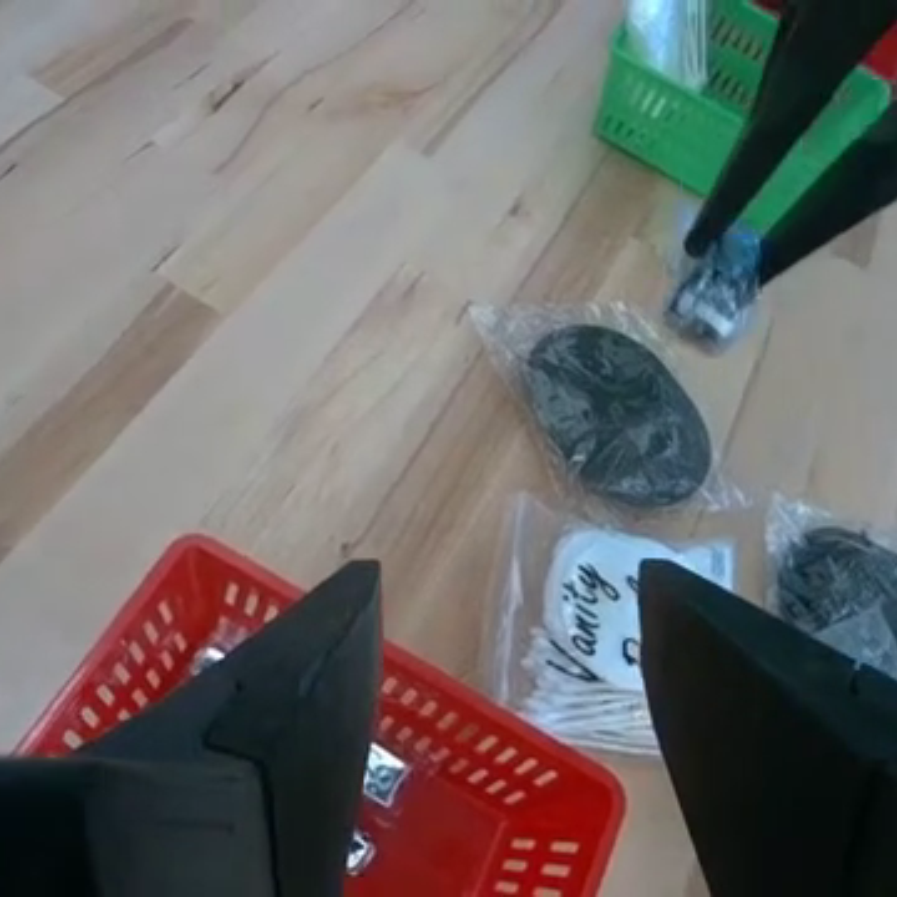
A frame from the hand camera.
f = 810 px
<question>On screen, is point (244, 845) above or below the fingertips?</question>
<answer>Below.</answer>
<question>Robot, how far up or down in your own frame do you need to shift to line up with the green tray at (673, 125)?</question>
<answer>Up by 7.5 centimeters.</answer>
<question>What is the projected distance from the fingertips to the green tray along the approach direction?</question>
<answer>37.0 centimeters.</answer>
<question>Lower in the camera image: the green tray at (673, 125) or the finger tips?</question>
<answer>The finger tips.</answer>
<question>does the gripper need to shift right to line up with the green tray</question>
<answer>Yes.</answer>
